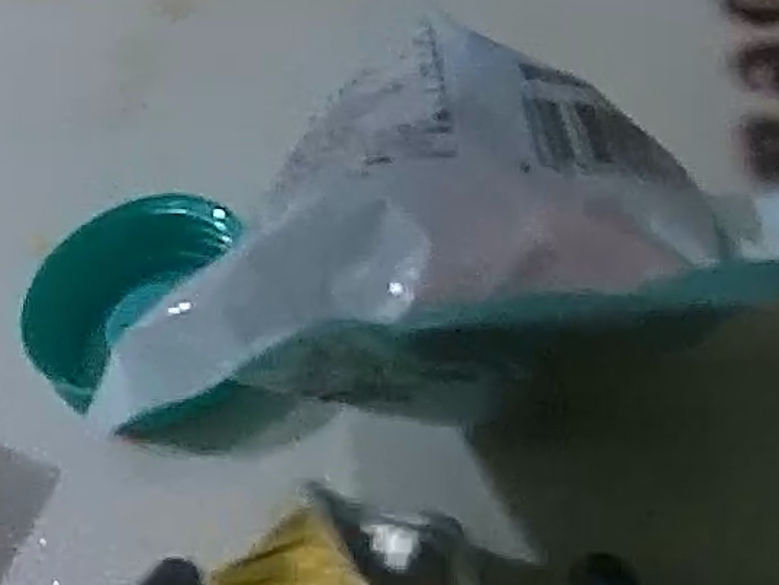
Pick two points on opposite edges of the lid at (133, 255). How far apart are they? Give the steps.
Real size: about 4.7 cm
Endpoints: (35, 368), (187, 195)
Apparent size = sqrt((187 - 35)^2 + (368 - 195)^2) = 230 px
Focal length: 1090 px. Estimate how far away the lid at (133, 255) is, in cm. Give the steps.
Depth = focal length * real size / apparent size = 1090 * 4.7 / 230 = 22.3 cm
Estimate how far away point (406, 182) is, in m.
0.148
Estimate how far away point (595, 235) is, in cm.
14.0
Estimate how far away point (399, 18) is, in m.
0.267
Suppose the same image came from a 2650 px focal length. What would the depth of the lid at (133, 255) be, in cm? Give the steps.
Depth = focal length * real size / apparent size = 2650 * 4.7 / 230 = 54.2 cm
